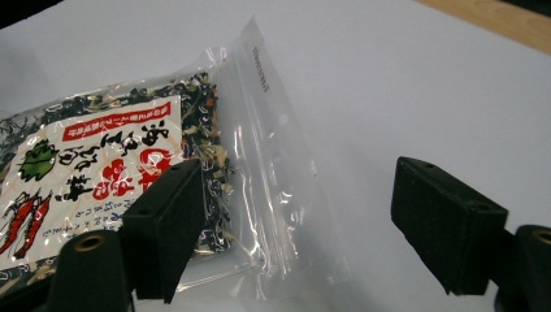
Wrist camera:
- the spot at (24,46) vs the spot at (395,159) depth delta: 11.5 cm
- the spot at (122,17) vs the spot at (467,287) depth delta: 23.8 cm
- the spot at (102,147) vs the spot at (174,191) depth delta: 10.7 cm
